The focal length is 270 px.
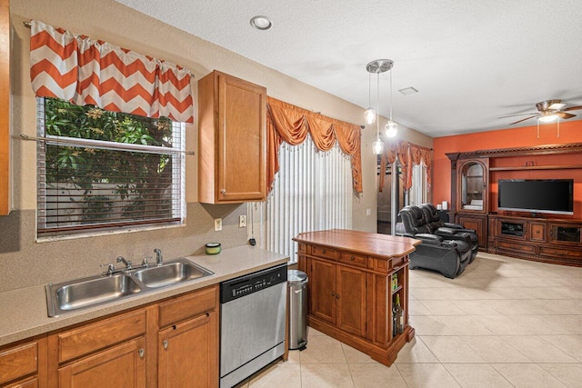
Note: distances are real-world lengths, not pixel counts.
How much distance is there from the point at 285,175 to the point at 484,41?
90.2 inches

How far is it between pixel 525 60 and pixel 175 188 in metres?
3.73

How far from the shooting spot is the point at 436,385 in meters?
2.07

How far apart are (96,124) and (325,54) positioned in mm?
2107

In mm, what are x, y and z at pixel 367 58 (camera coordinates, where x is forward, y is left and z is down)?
(2791, -789, -1391)

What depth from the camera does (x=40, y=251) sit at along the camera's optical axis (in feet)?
5.55

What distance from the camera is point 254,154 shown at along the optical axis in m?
2.45

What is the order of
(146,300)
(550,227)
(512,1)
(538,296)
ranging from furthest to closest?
(550,227) → (538,296) → (512,1) → (146,300)

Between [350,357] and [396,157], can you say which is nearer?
[350,357]

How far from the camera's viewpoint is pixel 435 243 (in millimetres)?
4449

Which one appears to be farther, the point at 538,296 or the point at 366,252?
the point at 538,296

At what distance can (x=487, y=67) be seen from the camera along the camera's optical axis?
3.02 metres

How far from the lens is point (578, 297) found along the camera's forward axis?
3637mm

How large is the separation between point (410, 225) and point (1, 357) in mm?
4995

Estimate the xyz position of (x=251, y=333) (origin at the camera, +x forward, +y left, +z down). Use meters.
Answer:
(2.05, 0.30, 1.06)

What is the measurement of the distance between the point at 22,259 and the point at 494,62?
4359 mm

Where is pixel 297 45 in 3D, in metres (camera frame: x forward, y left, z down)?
(2.56, -0.06, -1.39)

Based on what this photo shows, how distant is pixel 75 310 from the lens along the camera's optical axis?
1.35m

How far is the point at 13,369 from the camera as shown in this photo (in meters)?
1.18

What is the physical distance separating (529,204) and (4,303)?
25.1 ft

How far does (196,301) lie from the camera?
175 centimetres

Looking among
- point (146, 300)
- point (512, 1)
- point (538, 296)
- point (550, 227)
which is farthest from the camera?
point (550, 227)
